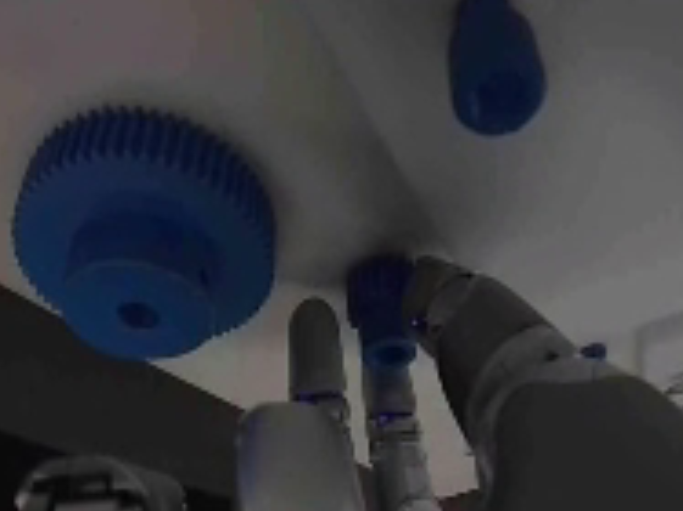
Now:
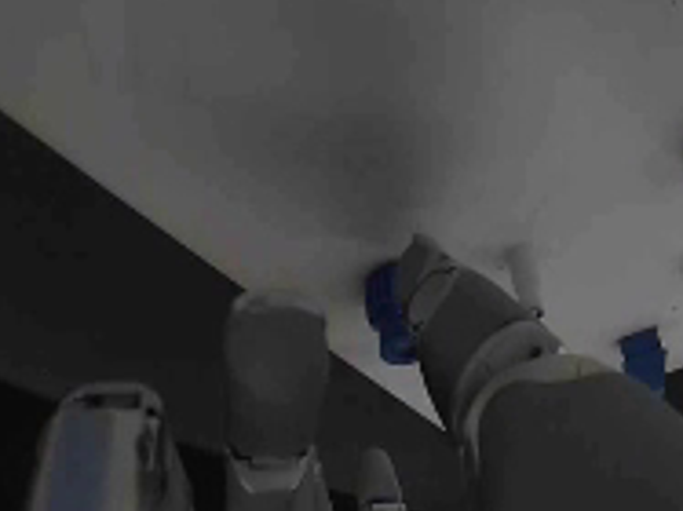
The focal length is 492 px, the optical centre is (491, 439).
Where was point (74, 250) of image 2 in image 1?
[174, 411]
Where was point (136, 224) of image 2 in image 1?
[219, 404]
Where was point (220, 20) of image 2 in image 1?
[281, 341]
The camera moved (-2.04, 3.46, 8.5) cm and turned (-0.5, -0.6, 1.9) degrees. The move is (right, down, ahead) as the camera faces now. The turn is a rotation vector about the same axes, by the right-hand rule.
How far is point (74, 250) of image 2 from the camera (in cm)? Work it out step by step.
Same point in image 1: (174, 411)
Lens distortion: too large to triangulate
Estimated depth ≈ 10.2 cm
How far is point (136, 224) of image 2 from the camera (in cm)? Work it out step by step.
Same point in image 1: (219, 404)
Lens distortion: too large to triangulate
Estimated depth ≈ 10.2 cm
